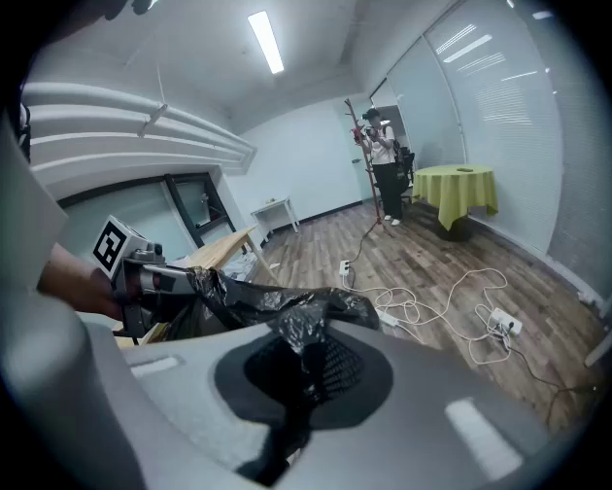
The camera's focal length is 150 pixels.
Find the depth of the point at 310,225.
Estimated at 332.4cm.

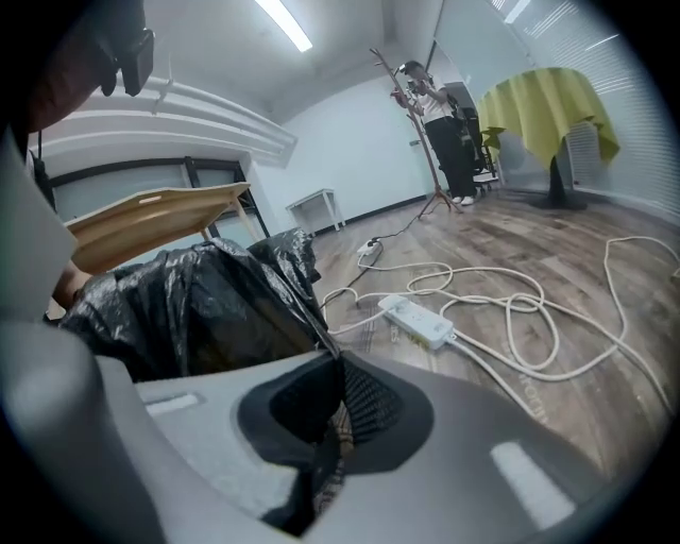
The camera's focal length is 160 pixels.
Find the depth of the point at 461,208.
Estimated at 113.1cm.

